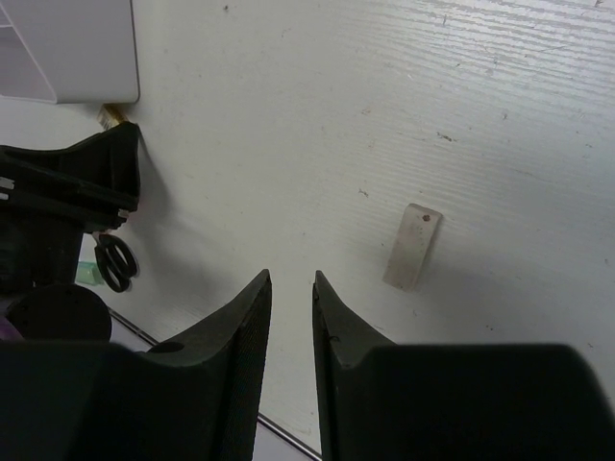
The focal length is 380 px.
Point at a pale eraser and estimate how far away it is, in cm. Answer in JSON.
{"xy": [413, 246], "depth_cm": 23.0}
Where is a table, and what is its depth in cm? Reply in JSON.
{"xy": [500, 115], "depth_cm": 19.6}
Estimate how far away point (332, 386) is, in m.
0.077
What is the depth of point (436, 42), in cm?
20.1
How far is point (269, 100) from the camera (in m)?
0.265
